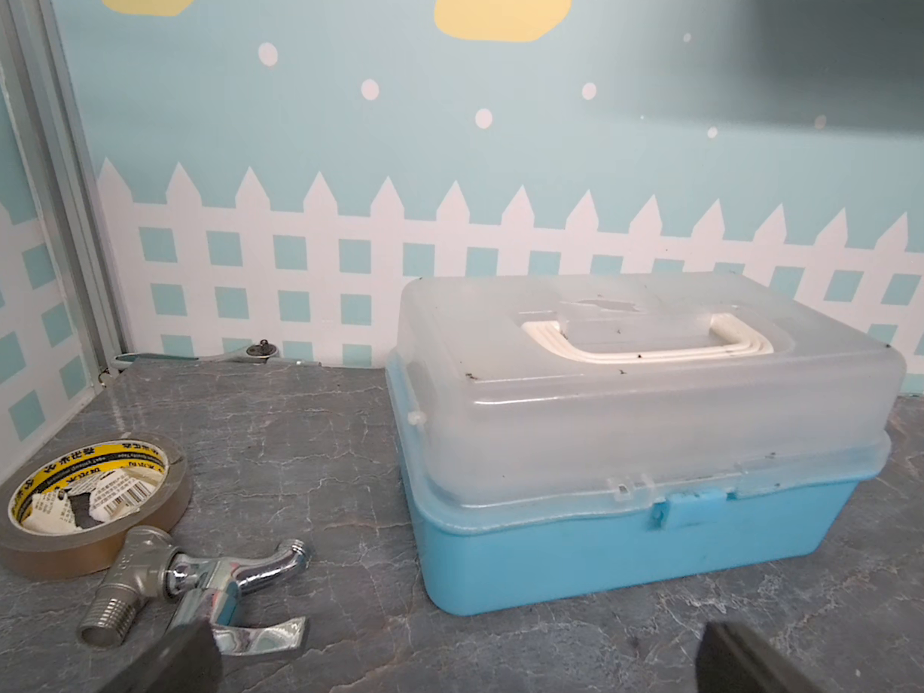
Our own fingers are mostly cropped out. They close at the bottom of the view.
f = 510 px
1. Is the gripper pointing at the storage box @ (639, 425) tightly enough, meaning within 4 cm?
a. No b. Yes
a
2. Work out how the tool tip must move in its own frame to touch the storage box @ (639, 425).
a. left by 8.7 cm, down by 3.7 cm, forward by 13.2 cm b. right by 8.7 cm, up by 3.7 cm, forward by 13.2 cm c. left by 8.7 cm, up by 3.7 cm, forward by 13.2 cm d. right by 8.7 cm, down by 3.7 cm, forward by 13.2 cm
d
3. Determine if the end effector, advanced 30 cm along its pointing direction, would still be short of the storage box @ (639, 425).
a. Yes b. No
b
